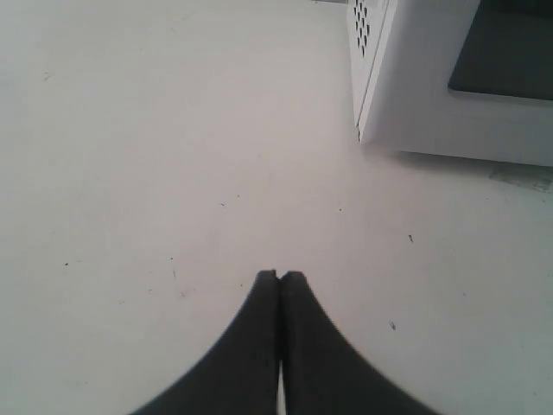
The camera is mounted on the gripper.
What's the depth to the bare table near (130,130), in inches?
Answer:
Approximately 15.0 inches.
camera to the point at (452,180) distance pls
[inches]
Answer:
I'd estimate 14.5 inches.
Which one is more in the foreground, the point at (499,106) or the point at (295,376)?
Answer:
The point at (295,376) sits closer.
